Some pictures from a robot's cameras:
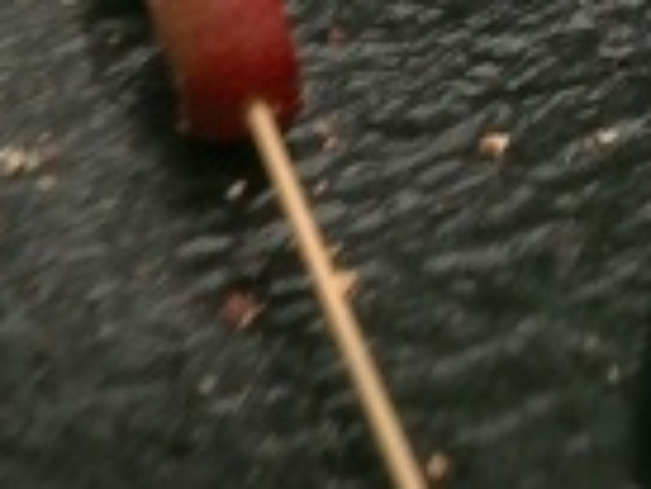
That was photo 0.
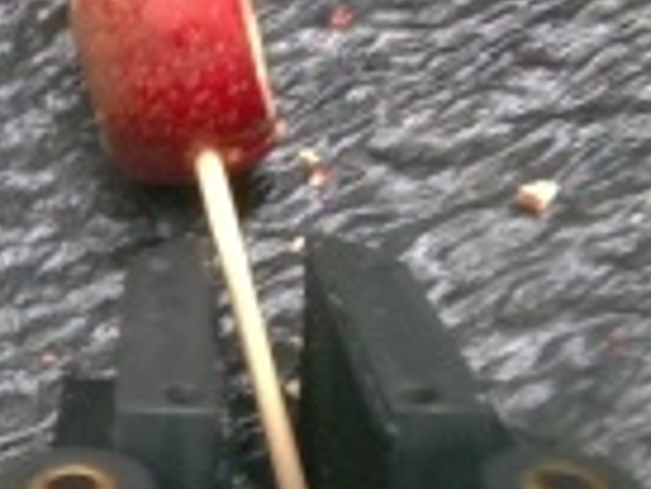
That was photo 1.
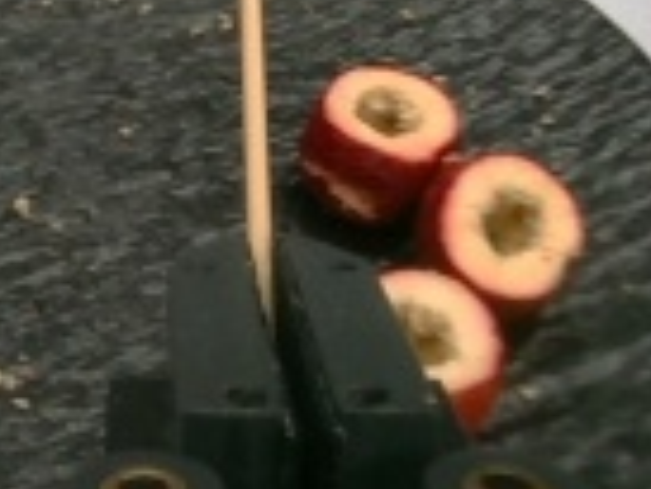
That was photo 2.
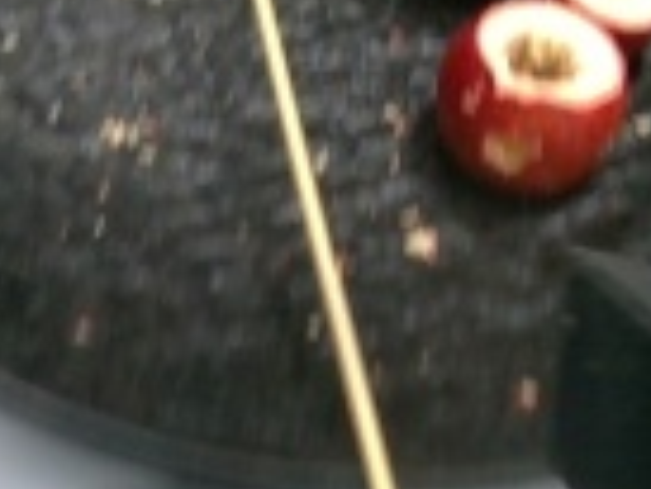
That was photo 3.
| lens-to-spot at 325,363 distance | 15.1 cm |
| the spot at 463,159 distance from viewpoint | 18.1 cm |
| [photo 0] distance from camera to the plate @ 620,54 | 18.3 cm |
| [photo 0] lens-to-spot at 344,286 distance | 15.3 cm |
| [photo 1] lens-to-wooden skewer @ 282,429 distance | 9.0 cm |
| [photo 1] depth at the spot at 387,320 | 8.6 cm |
